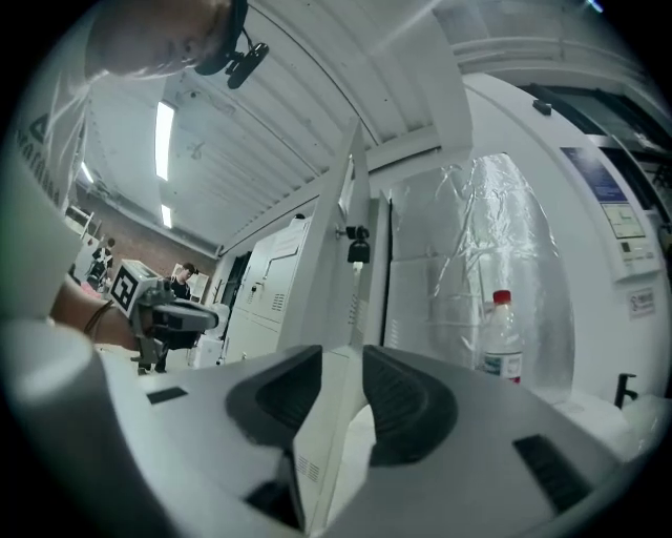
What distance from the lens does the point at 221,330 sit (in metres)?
1.818

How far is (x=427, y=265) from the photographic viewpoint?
369mm

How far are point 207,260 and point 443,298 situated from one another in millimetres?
5707

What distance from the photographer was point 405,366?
0.074 meters

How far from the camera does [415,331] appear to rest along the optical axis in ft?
1.081

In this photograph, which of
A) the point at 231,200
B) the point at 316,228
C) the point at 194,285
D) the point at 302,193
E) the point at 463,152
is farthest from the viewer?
the point at 194,285

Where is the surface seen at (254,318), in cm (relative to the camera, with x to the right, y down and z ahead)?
(-38.9, 23.2, 63.2)

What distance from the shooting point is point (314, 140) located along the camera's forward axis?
4.089 ft

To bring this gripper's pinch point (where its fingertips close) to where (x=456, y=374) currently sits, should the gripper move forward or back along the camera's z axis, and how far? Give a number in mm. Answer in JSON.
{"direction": "back", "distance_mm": 51}

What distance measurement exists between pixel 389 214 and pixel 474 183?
284mm

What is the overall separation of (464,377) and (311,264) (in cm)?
13.3

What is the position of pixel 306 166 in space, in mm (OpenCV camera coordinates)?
(-397, -1097, 1542)

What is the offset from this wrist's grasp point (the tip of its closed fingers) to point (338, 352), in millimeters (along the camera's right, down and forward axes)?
(-2, 143, 228)

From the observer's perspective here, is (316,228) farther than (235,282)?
No

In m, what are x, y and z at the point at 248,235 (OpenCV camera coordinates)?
(-1.853, -0.608, 2.824)

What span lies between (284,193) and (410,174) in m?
1.644

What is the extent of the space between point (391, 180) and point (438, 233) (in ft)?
3.154

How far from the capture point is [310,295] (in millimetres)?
135

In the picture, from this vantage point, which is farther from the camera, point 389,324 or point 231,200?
point 231,200

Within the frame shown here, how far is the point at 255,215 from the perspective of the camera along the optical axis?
2554 mm

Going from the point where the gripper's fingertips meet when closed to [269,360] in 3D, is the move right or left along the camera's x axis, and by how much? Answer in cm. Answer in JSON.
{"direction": "left", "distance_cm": 3.1}

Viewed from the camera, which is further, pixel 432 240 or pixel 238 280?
pixel 238 280

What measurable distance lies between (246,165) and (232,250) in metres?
2.830

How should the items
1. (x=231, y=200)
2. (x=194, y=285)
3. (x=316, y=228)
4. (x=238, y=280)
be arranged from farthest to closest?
(x=194, y=285), (x=238, y=280), (x=231, y=200), (x=316, y=228)

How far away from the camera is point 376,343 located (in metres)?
0.359

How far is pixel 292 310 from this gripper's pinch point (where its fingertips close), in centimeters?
4.6

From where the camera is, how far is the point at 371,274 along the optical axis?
0.378m
